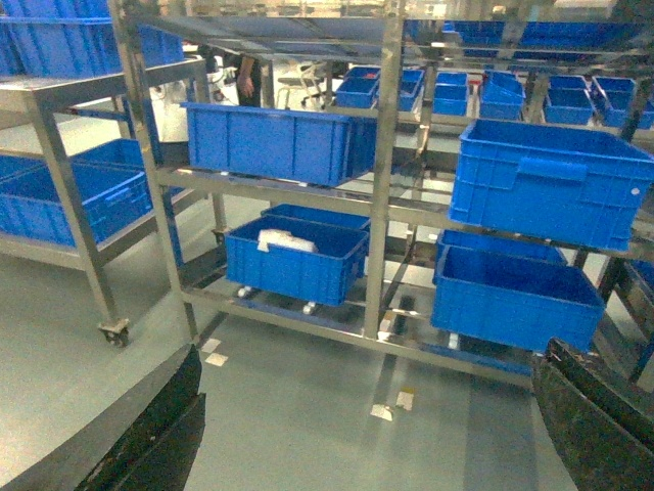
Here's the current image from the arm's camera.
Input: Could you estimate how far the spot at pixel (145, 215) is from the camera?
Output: Approximately 1.54 m.
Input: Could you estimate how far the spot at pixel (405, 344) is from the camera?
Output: Approximately 1.14 m.
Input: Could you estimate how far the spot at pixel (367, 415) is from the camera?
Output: Approximately 1.26 m.
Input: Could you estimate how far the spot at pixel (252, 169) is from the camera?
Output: Approximately 1.08 m.
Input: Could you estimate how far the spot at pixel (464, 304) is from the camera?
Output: Approximately 1.15 m.
